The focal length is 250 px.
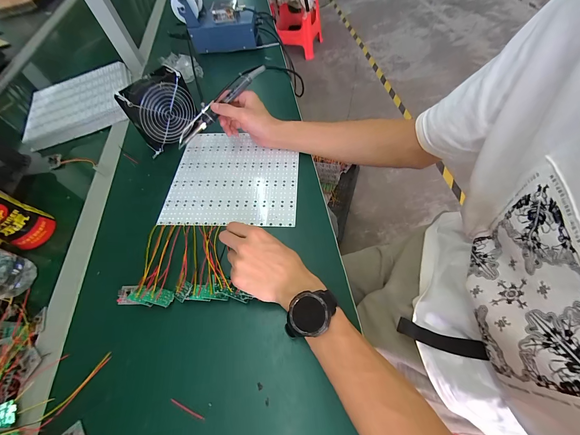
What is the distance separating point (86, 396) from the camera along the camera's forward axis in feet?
0.992

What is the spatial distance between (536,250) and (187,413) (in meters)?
0.423

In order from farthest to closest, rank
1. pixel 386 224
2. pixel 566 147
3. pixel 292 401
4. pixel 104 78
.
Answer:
pixel 386 224
pixel 104 78
pixel 292 401
pixel 566 147

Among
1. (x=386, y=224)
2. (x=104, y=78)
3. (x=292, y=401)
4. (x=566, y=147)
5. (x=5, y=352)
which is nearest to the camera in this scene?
(x=566, y=147)

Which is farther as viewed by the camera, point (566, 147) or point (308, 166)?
point (308, 166)

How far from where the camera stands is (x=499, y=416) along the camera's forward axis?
33.3 centimetres

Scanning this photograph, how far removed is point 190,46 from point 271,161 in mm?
486

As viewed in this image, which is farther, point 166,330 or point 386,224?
point 386,224

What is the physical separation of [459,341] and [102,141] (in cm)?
86.1

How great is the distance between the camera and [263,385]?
29.8cm

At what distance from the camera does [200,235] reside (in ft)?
1.328

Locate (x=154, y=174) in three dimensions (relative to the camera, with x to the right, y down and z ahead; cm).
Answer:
(-27.0, -8.6, 49.5)

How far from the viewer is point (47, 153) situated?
1.965ft

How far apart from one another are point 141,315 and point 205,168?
0.277 m

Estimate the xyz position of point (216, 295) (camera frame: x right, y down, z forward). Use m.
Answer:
(-0.099, 0.106, 0.339)

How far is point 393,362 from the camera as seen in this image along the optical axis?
1.348 ft

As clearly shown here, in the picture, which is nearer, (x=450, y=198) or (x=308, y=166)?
(x=308, y=166)

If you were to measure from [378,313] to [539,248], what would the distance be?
10.10 inches

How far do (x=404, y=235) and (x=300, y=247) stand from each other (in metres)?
0.938

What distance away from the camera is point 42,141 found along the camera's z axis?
573 millimetres

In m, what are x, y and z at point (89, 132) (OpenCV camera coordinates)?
(-0.474, -0.201, 0.589)

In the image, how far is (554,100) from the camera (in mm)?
234

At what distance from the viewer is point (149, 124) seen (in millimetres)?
478
